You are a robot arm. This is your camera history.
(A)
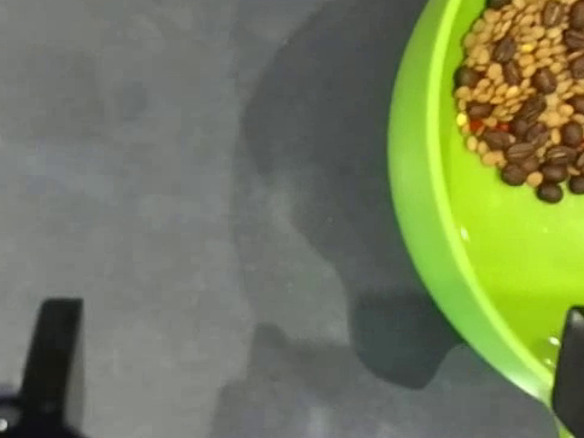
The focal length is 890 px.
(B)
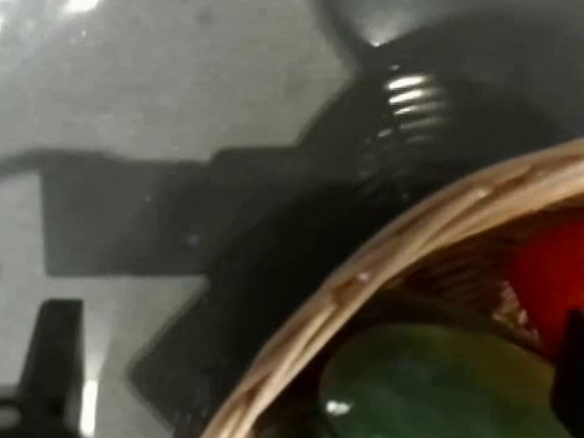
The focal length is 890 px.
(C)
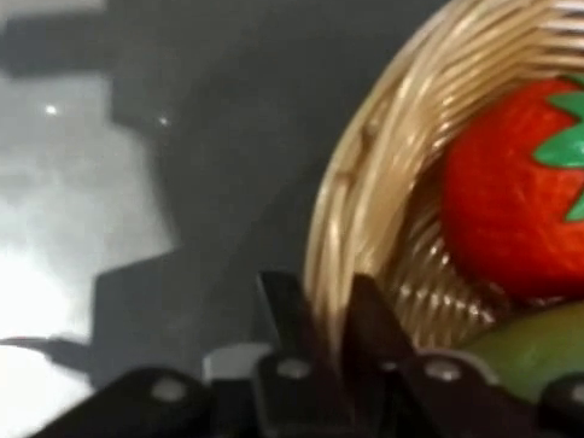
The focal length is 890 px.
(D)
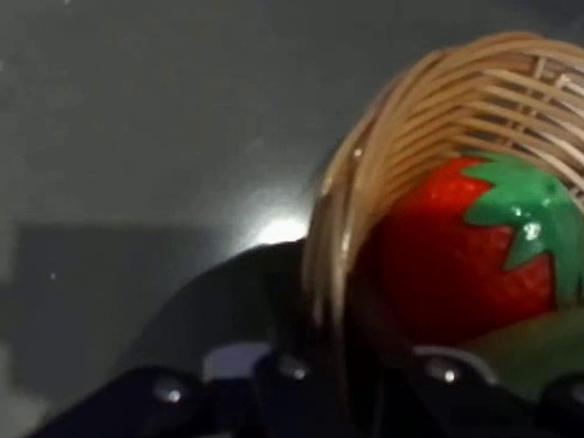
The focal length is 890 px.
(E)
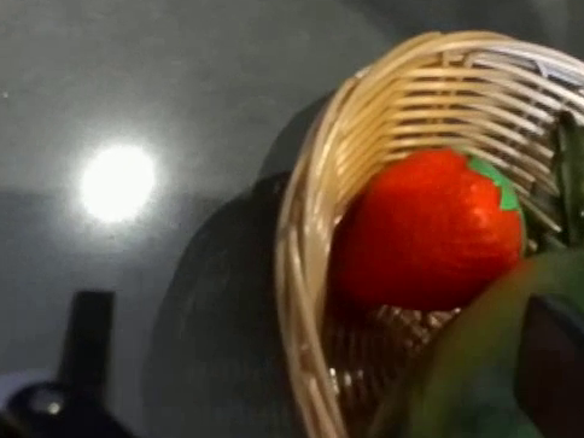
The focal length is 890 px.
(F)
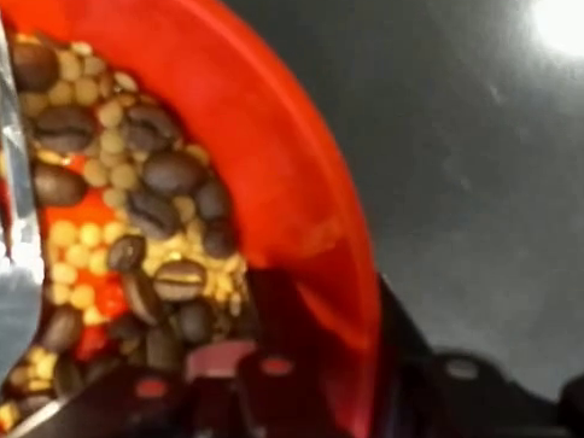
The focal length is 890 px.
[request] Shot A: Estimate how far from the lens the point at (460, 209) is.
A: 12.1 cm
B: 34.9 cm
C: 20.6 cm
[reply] B
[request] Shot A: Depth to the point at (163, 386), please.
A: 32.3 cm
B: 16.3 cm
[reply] A
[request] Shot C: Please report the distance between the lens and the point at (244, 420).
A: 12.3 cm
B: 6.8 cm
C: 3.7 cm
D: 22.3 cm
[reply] A
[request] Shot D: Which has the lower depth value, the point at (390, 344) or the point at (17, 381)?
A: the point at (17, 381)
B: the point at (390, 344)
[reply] B
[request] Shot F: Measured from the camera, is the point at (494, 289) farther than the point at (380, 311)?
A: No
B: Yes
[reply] B
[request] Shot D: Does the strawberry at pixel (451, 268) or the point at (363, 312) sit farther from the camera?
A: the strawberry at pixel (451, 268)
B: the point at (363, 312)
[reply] A
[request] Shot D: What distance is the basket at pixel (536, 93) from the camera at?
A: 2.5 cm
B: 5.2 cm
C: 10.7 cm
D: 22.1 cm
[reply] D
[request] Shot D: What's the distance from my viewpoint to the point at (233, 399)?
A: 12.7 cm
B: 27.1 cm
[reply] A
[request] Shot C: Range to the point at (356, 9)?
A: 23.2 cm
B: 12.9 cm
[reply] A
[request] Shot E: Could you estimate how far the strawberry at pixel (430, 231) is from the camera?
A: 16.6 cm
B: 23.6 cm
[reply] B
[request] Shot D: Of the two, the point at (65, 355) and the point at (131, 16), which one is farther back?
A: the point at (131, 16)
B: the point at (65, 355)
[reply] A
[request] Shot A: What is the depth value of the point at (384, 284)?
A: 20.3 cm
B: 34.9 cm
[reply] B
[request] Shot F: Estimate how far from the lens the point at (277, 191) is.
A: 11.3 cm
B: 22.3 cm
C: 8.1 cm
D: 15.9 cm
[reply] D
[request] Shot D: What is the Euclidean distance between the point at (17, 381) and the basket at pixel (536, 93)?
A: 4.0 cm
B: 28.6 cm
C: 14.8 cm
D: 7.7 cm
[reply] C
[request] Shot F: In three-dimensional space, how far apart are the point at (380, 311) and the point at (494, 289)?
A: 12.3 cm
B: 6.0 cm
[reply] B
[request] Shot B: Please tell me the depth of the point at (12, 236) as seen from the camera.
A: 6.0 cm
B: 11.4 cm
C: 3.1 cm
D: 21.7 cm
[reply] D
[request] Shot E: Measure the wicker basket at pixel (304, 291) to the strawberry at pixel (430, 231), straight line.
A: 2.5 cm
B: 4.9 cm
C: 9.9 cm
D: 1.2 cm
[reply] B
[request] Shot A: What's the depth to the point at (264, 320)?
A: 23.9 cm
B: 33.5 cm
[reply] B
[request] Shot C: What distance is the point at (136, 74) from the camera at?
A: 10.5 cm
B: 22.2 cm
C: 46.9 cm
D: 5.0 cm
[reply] B
